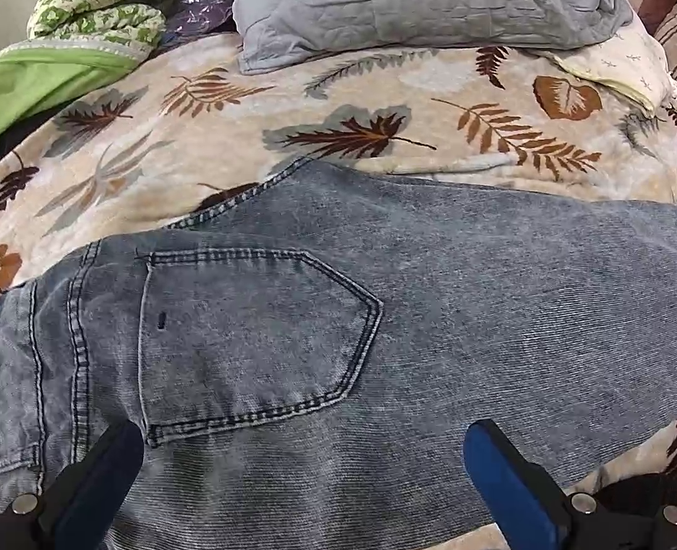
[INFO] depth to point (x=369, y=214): 0.254 m.
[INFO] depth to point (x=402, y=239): 0.242 m.
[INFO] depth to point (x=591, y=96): 0.421 m.
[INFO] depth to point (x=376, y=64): 0.452 m.
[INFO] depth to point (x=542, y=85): 0.428 m.
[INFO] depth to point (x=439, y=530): 0.128 m.
